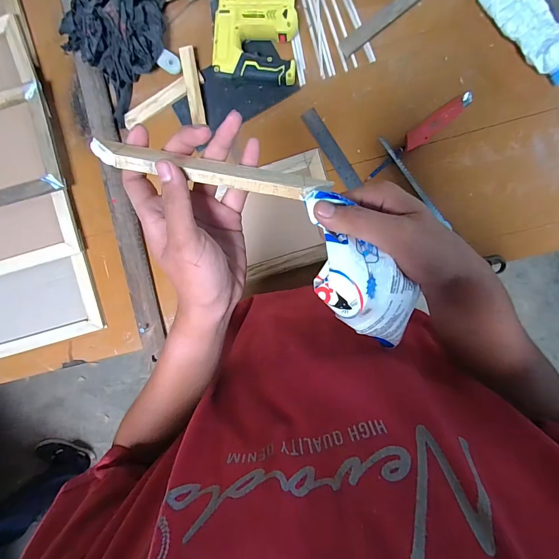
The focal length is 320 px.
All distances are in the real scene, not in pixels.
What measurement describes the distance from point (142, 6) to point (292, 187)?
582mm

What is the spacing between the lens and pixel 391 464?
21.2cm

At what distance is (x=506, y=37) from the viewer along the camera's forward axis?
0.572 metres

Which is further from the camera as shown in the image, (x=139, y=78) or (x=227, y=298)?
(x=139, y=78)

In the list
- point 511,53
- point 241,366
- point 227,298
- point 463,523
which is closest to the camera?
point 463,523

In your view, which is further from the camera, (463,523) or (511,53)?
(511,53)

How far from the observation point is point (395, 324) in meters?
0.278

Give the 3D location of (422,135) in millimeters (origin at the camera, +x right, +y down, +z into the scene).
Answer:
(258, -261, 596)

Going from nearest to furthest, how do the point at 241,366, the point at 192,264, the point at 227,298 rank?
the point at 192,264 < the point at 227,298 < the point at 241,366

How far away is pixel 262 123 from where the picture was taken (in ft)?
2.022

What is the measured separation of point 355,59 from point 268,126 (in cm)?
19.8

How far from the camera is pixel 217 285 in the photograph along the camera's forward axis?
0.846 feet

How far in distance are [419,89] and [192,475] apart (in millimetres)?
690

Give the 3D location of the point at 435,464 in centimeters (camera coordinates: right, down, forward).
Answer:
(9.8, 11.8, 21.0)

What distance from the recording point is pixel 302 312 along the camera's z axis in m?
0.389

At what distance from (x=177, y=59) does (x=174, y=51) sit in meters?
0.022

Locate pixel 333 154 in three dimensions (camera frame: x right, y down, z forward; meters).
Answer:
(0.102, -0.238, 0.619)

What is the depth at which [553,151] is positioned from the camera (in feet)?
1.931

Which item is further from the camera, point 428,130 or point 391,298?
point 428,130

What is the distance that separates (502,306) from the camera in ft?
0.928

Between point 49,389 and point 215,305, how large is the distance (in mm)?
1751

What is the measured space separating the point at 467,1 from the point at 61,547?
919 millimetres

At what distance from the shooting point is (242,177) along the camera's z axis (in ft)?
0.820
